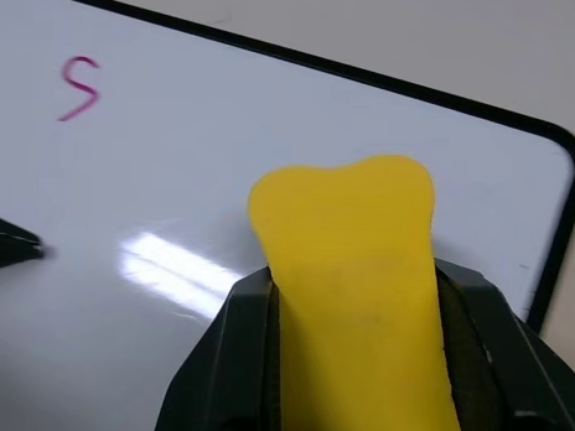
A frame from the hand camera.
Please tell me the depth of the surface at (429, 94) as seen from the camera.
12.9cm
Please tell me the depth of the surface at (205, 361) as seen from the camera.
7.2cm
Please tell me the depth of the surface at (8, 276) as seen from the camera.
12.9cm
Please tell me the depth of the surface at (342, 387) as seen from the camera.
8.0cm
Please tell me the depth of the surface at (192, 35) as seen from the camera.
14.7cm
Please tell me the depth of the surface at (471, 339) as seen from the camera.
7.3cm
